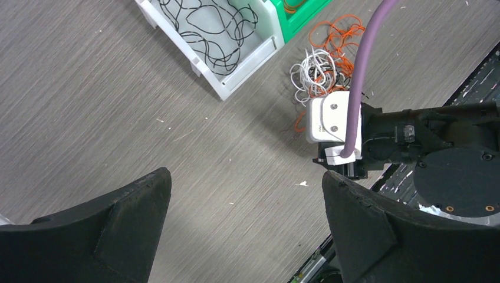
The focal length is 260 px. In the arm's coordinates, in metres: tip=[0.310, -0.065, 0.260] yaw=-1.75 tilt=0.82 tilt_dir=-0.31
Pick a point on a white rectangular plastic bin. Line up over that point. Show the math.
White rectangular plastic bin: at (263, 41)
Where the gripper would land: (225, 145)
Error right in the picture ≈ 0.050 m
Error up in the picture ≈ 0.145 m
Picture right, in the arm's axes = (cos(yaw), sin(yaw)) = (cos(-1.75), sin(-1.75)) = (-0.178, -0.984)
Picture up, in the arm's axes = (-sin(yaw), cos(yaw)) = (0.984, -0.178)
Move = error right × picture right + error up × picture up = 0.050 × (-0.178, -0.984) + 0.145 × (0.984, -0.178) = (0.134, -0.075) m
Target = tip + move = (0.310, -0.065) + (0.134, -0.075) = (0.444, -0.140) m
Length of the move = √(0.134² + (-0.075)²) = 0.154 m
Lined up before moving (within 0.02 m)? 0.154 ≥ 0.02, so no
